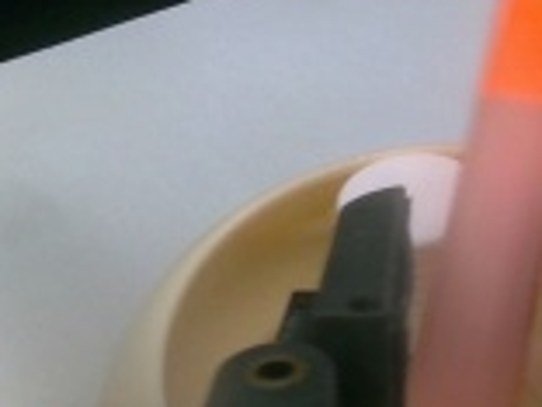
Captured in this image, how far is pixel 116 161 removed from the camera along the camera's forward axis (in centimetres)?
34.6

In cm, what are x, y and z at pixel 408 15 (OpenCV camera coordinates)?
(7.8, -10.6, 41.8)

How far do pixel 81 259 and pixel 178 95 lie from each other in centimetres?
11.9

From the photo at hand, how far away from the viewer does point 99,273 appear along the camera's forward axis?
284 millimetres

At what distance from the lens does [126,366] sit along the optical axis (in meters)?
0.108

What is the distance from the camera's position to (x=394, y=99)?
345mm

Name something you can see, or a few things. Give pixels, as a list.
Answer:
- pink marker [498,311]

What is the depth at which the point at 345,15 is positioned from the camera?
0.432 meters

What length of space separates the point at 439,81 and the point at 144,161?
0.139 m

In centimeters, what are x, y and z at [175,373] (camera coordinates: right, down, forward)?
(-1.3, 2.4, 11.1)

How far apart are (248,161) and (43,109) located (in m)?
0.128

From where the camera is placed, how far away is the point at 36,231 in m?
0.313

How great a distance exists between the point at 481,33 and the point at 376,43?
5.5cm

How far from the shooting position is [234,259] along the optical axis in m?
0.129

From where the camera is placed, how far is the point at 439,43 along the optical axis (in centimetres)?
38.2
